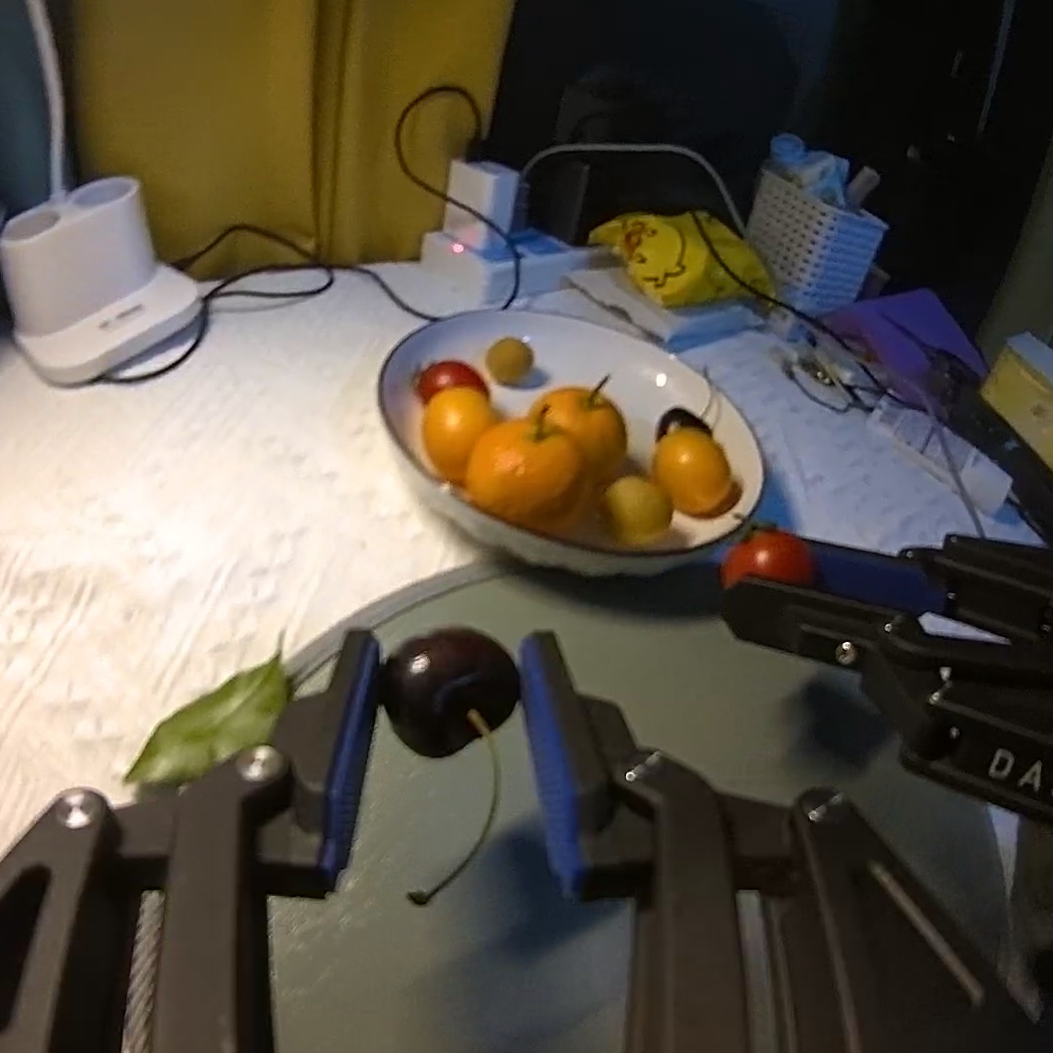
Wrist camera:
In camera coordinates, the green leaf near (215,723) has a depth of 16.1 centimeters.
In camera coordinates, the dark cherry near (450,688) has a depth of 11.3 centimeters.
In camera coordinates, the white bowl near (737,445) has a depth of 26.5 centimeters.
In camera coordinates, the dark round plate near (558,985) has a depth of 12.0 centimeters.
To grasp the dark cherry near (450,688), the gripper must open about 2.8 centimeters.
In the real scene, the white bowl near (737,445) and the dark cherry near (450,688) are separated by 21.4 centimeters, point to point.
